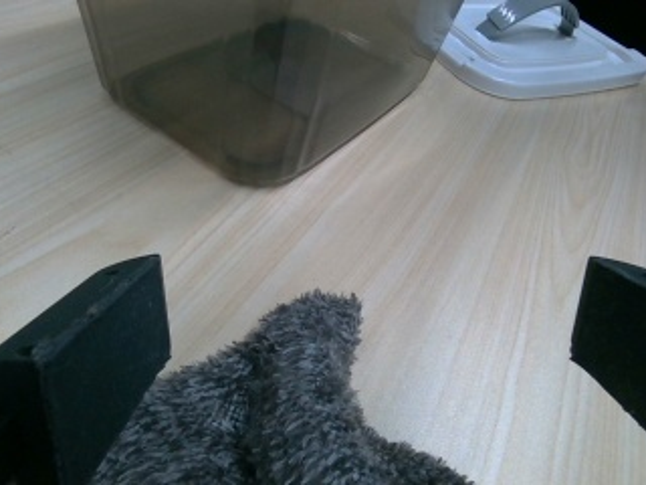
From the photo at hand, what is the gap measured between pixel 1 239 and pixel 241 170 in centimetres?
10.0

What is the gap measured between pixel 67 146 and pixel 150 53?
61 millimetres

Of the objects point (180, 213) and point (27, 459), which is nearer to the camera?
point (27, 459)

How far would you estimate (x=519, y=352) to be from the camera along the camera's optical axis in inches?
7.26

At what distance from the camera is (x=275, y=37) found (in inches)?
6.20

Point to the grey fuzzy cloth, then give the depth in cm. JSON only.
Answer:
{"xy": [287, 415], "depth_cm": 10.8}

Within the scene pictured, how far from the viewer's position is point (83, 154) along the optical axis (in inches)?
8.21

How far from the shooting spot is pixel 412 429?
15.4 cm

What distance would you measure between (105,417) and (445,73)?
34.5cm

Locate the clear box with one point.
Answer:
(267, 81)

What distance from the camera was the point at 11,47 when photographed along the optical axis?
25.2cm

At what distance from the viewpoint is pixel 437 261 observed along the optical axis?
0.209 metres

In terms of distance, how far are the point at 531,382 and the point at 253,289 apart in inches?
4.70

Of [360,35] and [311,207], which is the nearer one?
[360,35]

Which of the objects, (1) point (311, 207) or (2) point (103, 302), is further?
(1) point (311, 207)

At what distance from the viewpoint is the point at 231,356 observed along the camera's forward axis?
14.4 cm

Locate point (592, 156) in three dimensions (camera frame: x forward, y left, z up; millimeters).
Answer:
(307, -192, 61)

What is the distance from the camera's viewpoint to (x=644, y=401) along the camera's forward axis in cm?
6.6

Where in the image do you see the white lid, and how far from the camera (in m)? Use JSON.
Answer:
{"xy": [540, 55], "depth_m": 0.373}

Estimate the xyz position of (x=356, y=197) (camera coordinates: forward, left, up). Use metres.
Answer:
(0.228, -0.017, 0.024)
